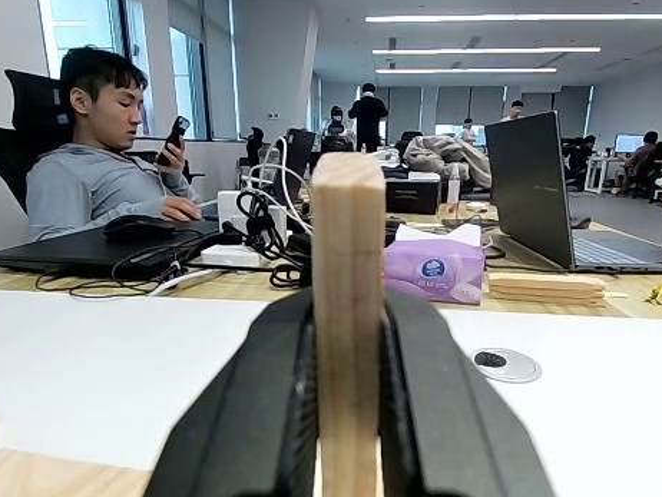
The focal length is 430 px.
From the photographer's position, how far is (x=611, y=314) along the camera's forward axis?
1.586 ft

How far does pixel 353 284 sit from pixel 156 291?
513 millimetres

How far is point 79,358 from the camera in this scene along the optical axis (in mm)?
368

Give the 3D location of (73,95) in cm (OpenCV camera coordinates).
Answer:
(-66.7, -39.7, 118.4)

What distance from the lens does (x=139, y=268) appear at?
606 millimetres

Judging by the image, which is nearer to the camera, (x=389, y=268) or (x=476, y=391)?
(x=476, y=391)

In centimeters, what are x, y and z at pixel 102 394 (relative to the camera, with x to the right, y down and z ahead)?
(-16.4, 10.5, 31.5)

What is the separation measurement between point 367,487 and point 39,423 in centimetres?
28.0

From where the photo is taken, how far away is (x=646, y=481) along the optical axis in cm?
22.6

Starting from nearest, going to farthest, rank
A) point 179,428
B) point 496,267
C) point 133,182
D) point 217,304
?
point 179,428, point 217,304, point 496,267, point 133,182

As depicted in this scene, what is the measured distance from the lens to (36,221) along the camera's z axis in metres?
1.06

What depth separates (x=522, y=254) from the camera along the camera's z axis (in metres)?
0.78

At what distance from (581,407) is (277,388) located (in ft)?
1.01

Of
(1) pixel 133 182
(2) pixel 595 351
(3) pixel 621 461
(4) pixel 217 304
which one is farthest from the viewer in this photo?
(1) pixel 133 182

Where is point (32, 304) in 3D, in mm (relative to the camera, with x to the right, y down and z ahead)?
(-330, 63, 494)

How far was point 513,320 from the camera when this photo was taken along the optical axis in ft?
1.48

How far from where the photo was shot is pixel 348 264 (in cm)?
7.8

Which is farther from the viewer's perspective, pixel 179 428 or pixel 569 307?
pixel 569 307

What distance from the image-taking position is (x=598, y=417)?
0.28m

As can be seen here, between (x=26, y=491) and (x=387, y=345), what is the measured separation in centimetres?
21.0

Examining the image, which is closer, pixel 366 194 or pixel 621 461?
pixel 366 194

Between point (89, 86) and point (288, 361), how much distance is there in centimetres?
134.3

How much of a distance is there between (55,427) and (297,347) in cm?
28.0
